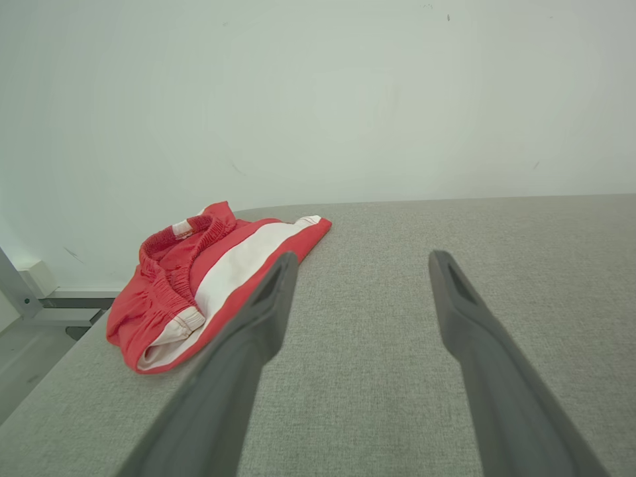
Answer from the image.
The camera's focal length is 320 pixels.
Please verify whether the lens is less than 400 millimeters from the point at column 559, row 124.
no
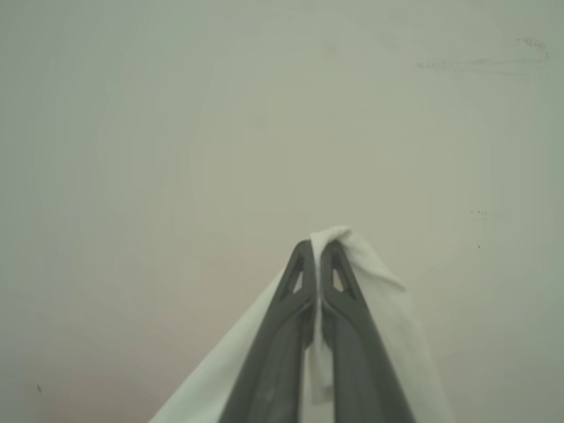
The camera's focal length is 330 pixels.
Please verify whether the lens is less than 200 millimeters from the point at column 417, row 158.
no
